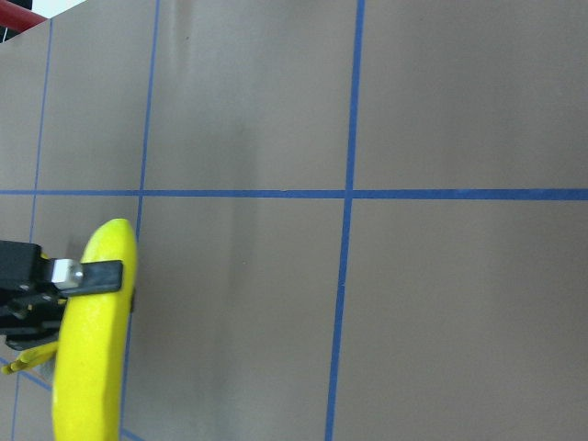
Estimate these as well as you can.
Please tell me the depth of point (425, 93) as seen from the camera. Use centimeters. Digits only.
44
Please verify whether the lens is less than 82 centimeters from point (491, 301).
yes
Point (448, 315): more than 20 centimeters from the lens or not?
yes
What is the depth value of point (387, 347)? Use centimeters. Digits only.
45
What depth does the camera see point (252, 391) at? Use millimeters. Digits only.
552
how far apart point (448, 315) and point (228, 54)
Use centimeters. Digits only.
46
